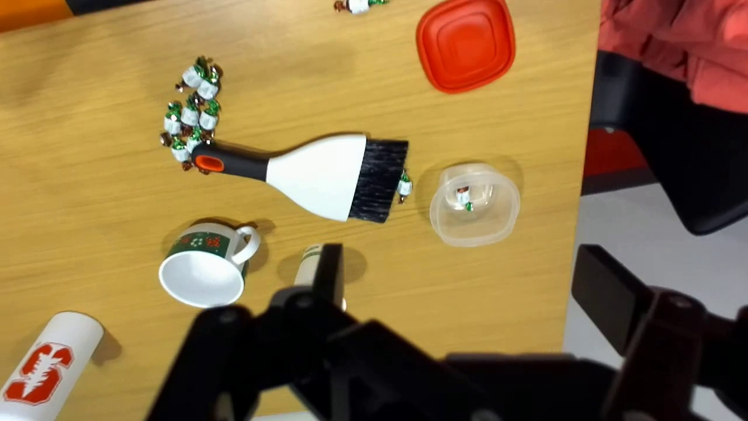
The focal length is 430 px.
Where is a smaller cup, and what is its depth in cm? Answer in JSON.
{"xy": [203, 265], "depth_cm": 70.6}
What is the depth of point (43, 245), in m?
0.699
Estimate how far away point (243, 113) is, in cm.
57.0
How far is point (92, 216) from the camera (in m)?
0.666
